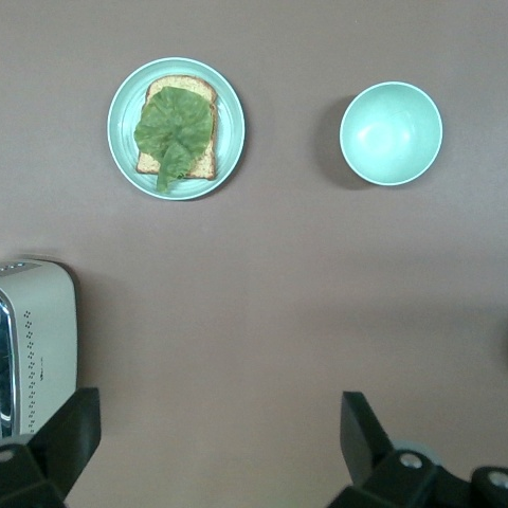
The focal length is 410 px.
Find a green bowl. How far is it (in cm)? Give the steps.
Pixel: (389, 127)
Edges: (391, 82), (391, 184)
Size in pixels = 184 - 82 = 102 px
Real size ~ 13.6 cm
Depth = focal length * real size / size in pixels = 410 * 13.6 / 102 = 54.7 cm
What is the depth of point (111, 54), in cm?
60.0
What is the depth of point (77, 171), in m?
0.625
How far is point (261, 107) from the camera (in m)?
0.599
